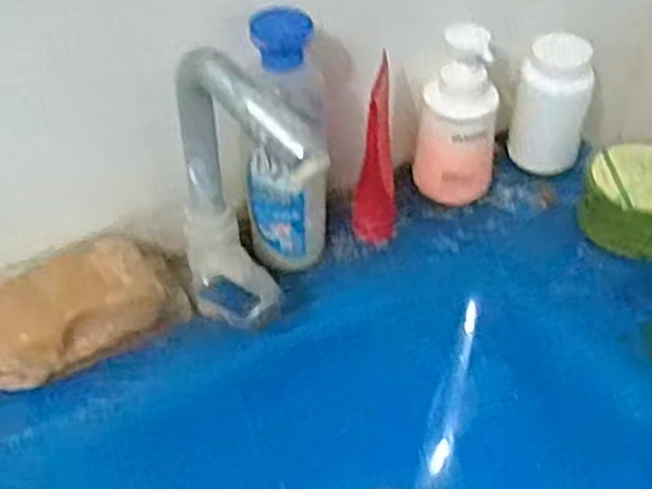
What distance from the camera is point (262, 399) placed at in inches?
27.13

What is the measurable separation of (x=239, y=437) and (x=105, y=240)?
0.185 meters

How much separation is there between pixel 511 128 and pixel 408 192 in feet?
0.382

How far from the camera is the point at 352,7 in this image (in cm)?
74.8

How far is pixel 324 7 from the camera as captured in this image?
2.435 ft

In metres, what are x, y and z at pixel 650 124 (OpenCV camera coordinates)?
(0.332, -0.123, 0.858)

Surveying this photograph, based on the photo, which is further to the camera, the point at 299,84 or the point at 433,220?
the point at 433,220

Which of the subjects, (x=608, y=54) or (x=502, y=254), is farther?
(x=608, y=54)

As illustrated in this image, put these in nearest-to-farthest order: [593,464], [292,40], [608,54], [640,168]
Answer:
1. [292,40]
2. [593,464]
3. [640,168]
4. [608,54]

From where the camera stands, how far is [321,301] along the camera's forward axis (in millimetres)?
712

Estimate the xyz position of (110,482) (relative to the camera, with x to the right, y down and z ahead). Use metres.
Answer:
(-0.155, 0.171, 0.622)

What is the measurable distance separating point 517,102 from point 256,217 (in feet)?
0.870

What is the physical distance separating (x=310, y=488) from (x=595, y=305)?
0.270 m

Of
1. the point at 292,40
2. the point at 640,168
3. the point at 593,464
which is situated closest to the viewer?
the point at 292,40

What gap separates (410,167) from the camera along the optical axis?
0.748 meters

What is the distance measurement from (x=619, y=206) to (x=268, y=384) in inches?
12.56

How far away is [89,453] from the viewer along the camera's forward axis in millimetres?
620

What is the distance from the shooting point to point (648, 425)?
24.77 inches

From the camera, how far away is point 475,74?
0.683m

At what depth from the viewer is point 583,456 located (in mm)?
644

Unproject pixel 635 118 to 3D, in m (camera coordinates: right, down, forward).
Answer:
(0.321, -0.131, 0.870)

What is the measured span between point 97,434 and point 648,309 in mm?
433
